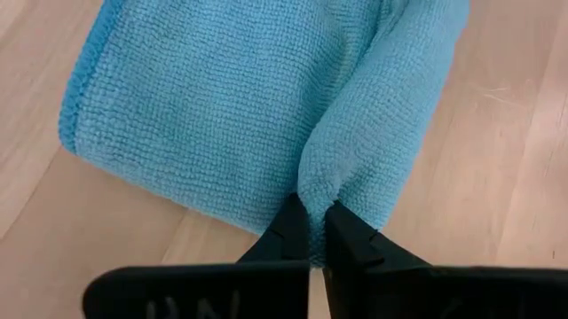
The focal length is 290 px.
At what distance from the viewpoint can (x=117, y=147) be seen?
9.9cm

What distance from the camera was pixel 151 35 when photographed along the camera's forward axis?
0.107 m

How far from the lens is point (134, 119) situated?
10.1 centimetres

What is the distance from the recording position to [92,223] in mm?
105

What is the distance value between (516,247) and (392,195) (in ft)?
0.249

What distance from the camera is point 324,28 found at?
4.73 inches

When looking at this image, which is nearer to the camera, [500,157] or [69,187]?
[69,187]

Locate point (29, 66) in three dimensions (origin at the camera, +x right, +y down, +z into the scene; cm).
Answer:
(-9.5, -3.6, 10.6)

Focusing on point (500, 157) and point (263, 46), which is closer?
point (263, 46)

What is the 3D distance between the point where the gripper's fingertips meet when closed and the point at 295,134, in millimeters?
31

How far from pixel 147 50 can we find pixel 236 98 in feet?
0.122

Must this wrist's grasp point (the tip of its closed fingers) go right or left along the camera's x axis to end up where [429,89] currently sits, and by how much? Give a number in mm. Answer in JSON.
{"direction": "right", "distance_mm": 46}

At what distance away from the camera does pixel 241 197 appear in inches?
4.14

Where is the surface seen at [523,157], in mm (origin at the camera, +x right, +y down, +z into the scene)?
(117, -3, 140)

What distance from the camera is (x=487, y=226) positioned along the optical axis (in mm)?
131

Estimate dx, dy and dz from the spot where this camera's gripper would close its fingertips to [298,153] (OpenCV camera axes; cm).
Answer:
(-0.5, -2.2, 0.1)

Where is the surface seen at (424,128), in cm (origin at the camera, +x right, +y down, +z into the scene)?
(5.4, -1.4, 11.2)

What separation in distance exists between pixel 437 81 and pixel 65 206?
0.488 feet

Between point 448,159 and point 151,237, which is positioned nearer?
point 151,237

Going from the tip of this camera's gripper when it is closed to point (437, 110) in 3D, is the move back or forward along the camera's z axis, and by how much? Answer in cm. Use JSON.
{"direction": "forward", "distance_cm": 2.6}

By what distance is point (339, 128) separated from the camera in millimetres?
101

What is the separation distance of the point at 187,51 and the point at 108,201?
0.064 metres

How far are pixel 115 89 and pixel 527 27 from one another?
19.6 cm

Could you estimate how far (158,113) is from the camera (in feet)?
0.343

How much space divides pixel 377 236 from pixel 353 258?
1.4cm
